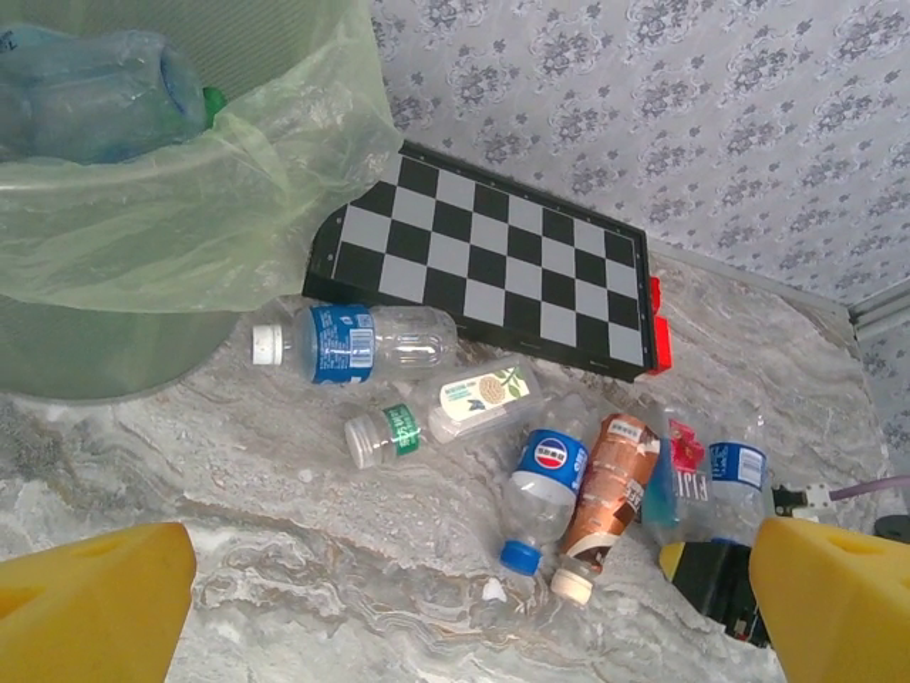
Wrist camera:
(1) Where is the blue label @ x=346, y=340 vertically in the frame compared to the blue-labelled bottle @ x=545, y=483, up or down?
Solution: Up.
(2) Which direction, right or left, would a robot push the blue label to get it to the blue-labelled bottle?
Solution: Right.
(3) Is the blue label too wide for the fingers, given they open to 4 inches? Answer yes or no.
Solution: No.
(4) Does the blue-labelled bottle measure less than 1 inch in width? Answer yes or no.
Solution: No.
